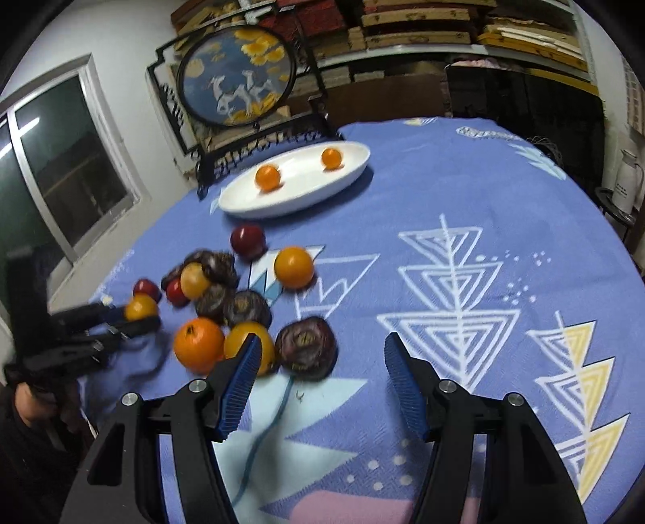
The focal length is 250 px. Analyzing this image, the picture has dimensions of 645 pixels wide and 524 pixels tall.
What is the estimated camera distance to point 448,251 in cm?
20.2

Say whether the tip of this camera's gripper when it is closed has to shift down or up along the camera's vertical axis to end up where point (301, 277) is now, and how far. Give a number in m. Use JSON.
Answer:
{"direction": "up", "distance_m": 0.034}

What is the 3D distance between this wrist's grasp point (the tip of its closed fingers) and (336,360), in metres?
0.036

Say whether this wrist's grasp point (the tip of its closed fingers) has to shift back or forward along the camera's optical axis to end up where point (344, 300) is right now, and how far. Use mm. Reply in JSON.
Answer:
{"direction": "forward", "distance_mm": 67}

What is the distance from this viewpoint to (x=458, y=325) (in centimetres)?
14.9

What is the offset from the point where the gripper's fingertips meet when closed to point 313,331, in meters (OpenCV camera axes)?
(-0.008, 0.001, 0.030)

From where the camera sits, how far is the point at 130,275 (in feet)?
1.170

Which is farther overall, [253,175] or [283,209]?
[253,175]

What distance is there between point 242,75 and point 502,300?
0.680m

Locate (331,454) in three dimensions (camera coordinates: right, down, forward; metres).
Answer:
(0.004, 0.097, 0.109)

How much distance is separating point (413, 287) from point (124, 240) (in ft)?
4.857

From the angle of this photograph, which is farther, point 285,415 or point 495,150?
point 495,150

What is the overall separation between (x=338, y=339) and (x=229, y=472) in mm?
117

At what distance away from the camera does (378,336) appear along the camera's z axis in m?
0.164

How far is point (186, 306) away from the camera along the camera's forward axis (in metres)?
0.248

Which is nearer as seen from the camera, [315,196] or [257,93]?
[315,196]

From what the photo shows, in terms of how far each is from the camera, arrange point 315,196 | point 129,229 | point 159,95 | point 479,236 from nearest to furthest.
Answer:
point 479,236
point 315,196
point 159,95
point 129,229

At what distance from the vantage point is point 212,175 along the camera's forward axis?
1.916 feet

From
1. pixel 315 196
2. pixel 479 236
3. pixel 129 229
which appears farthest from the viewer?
pixel 129 229

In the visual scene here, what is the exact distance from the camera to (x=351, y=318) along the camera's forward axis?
0.596ft

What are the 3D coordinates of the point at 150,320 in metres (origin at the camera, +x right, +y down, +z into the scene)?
(-0.153, 0.040, 0.176)

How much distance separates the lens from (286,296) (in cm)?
21.9

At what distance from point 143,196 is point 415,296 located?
1576mm

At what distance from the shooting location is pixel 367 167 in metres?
0.388

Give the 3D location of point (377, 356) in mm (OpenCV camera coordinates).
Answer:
(34, 53, 152)

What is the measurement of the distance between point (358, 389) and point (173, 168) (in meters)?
1.687

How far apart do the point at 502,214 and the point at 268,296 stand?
261 mm
